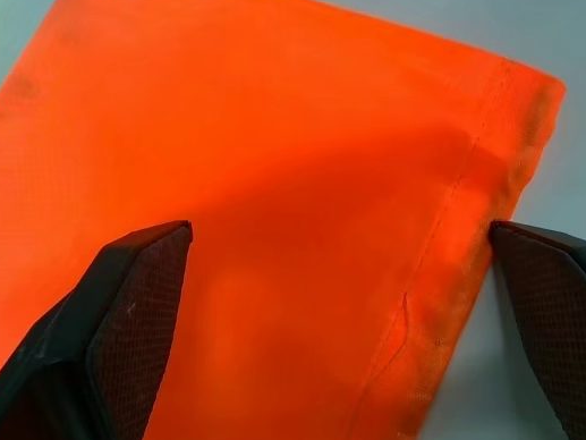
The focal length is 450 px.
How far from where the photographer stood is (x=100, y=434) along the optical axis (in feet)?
0.208

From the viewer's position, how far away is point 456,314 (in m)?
0.095

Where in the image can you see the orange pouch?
[274,213]

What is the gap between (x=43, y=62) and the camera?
0.576ft

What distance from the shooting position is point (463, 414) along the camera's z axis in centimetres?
9.0

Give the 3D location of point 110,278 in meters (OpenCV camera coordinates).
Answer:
(-0.028, 0.009, 0.068)

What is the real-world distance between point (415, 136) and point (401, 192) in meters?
0.014

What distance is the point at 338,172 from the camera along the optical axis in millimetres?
107

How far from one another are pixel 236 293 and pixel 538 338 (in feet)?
0.210

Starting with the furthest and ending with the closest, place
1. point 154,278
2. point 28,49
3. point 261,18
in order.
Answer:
point 28,49 > point 261,18 > point 154,278

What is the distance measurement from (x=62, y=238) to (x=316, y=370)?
10.0cm

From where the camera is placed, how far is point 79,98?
16.3 cm

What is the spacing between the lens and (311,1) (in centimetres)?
13.2

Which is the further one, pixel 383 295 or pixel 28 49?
pixel 28 49

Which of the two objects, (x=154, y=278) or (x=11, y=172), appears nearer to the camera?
(x=154, y=278)

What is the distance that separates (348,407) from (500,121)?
0.235 feet

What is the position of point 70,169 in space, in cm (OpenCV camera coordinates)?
(-7.8, -1.8, 15.6)

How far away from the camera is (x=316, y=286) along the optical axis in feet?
0.336
